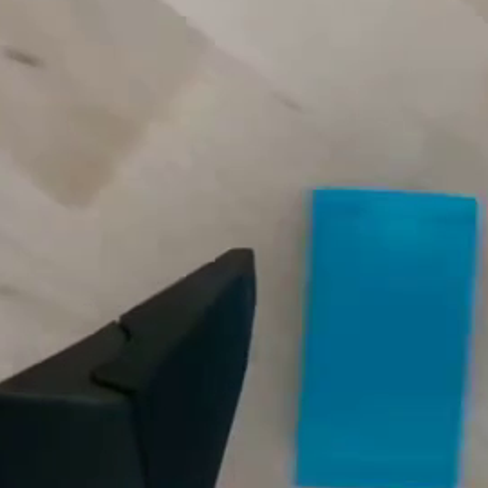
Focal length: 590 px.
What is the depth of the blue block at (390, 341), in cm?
13.8
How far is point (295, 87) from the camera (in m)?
0.14
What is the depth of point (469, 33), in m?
0.14
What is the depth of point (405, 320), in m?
0.14
